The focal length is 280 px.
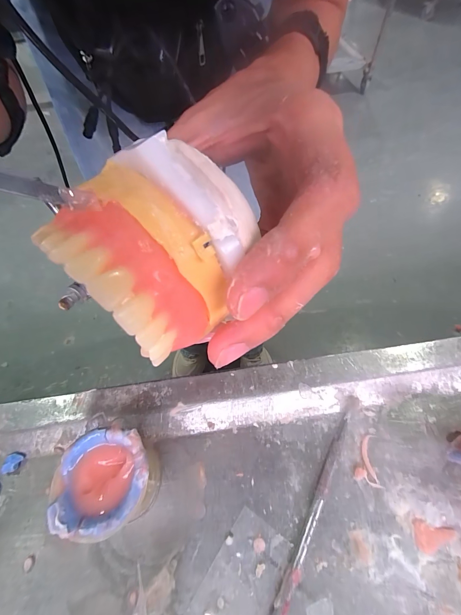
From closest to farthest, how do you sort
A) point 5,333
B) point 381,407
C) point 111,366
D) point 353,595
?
point 353,595 → point 381,407 → point 111,366 → point 5,333

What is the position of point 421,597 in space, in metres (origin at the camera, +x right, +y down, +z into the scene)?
(0.088, 0.135, 0.128)

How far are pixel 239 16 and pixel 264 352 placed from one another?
2.759 feet

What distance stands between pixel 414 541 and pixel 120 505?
145mm

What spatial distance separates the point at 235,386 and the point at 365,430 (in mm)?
81

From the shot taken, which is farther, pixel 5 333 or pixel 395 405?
pixel 5 333

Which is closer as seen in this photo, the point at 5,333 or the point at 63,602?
the point at 63,602

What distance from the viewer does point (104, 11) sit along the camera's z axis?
294 mm

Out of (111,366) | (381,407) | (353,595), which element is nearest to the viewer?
(353,595)

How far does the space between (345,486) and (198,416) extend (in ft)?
0.298

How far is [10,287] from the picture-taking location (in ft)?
3.909

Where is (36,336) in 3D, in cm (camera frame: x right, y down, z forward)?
(-77.5, 11.7, 111.0)

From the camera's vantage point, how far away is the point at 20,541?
0.149 meters

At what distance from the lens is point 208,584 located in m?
0.135

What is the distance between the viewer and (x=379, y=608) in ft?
0.416

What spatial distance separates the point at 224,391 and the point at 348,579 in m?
0.107

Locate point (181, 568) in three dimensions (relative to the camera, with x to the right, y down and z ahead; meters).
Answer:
(-0.025, 0.131, 0.139)

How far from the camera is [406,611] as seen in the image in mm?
126

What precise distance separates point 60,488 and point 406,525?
0.568 ft

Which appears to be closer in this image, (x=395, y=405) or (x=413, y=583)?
(x=413, y=583)

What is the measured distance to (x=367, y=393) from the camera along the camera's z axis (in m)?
0.174

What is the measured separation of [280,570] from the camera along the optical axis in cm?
13.6

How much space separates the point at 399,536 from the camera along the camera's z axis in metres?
0.140
